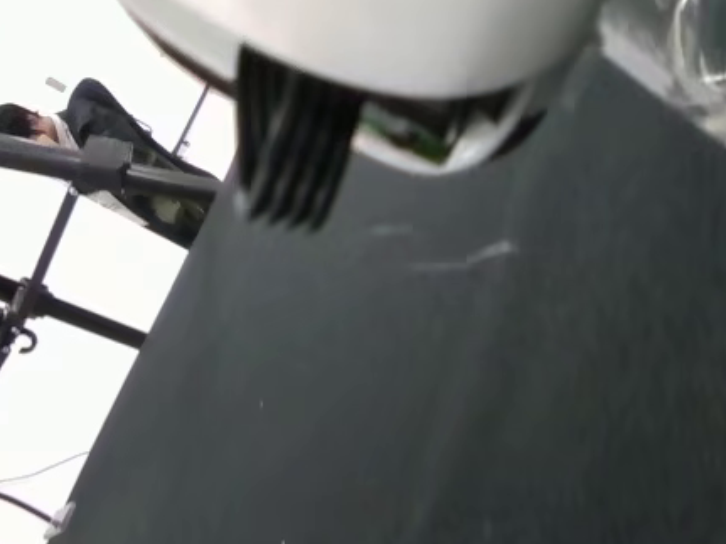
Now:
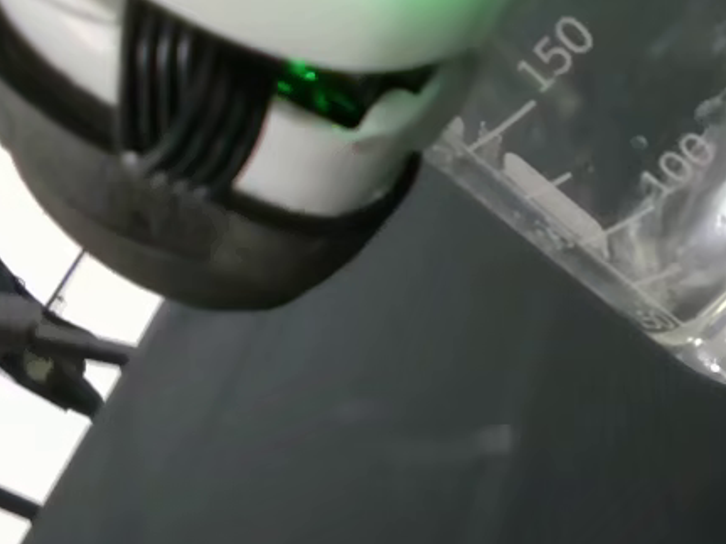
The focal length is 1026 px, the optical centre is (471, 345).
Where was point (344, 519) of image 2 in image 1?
[374, 336]
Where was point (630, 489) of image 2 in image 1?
[610, 288]
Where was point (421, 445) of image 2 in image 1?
[441, 260]
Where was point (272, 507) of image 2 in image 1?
[318, 329]
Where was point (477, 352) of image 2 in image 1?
[495, 163]
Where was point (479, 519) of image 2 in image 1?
[481, 328]
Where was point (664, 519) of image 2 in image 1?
[636, 316]
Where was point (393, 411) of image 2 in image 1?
[420, 229]
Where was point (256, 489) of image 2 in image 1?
[307, 312]
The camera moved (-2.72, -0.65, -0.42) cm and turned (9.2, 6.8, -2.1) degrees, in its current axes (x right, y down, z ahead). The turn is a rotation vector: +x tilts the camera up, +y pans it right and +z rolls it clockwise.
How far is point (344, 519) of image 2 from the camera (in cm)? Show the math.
In image 1: (374, 336)
Lens distortion: small
Without the rotation = (374, 336) rotated by (-9.2, -6.8, 2.1) degrees = (244, 498)
Shift in x = 244 − 344 = -100 px
Pixels from centre = 244 − 471 = -227 px
Depth = (focal length × move right − pixels from centre × move ahead) ÷ shift = (1026 × (-2.72) − (-227) × (-0.42)) ÷ (-100) = (-2790.72 − 95.34) ÷ (-100) = -2886.06 ÷ (-100) = 28.9 cm
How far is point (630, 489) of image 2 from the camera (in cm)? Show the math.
In image 1: (610, 288)
Lens distortion: small
Without the rotation = (610, 288) rotated by (-9.2, -6.8, 2.1) degrees = (486, 456)
Shift in x = 486 − 630 = -144 px
Pixels from centre = 486 − 471 = 15 px
Depth = (focal length × move right − pixels from centre × move ahead) ÷ shift = (1026 × (-2.72) − 15 × (-0.42)) ÷ (-144) = (-2790.72 − (-6.3)) ÷ (-144) = -2784.42 ÷ (-144) = 19.3 cm
